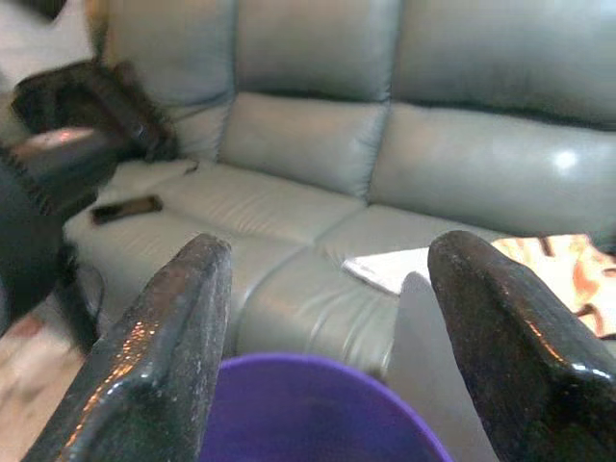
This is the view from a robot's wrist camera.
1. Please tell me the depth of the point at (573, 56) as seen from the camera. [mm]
758
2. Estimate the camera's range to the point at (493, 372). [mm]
71
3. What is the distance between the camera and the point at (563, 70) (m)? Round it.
0.76
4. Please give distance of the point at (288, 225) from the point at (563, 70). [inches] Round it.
25
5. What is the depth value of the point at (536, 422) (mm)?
61
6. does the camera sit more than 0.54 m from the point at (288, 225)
Yes.
